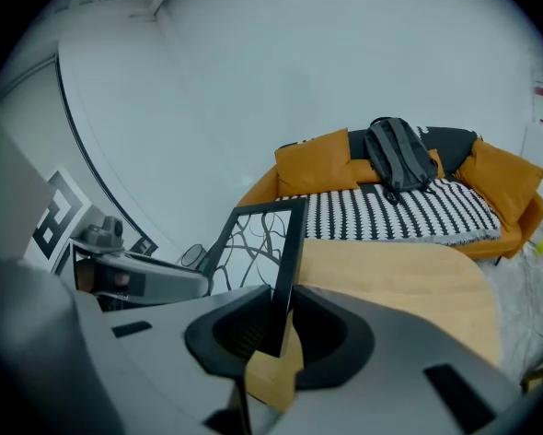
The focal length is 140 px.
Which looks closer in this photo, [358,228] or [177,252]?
[358,228]

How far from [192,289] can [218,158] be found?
144.7 centimetres

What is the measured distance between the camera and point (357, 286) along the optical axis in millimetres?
300

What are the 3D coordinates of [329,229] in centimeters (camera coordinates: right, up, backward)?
(25.6, -5.5, -58.6)

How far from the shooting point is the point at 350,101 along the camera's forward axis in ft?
2.09

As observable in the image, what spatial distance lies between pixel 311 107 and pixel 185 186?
1168mm

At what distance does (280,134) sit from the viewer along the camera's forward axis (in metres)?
0.98

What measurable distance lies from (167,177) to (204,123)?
24.85 inches

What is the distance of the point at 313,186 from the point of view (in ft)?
2.65

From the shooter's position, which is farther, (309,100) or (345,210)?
(309,100)

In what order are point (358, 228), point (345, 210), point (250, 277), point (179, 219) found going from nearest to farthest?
point (250, 277), point (358, 228), point (345, 210), point (179, 219)

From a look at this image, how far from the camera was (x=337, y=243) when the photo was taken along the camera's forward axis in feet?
1.40

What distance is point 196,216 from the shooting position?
1.21 m

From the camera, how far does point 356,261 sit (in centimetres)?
35.2

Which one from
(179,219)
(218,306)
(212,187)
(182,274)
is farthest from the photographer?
(212,187)

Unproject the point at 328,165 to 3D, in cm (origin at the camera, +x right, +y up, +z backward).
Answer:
(32.7, 30.5, -74.1)

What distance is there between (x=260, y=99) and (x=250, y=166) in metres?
0.59

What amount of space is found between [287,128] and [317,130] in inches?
8.92

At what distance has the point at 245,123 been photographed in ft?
3.40

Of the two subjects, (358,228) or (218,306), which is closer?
(218,306)

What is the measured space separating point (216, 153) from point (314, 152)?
3.228 feet

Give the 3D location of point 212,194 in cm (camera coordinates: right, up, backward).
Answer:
(-58.7, 22.3, -131.3)

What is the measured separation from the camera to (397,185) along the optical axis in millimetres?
512
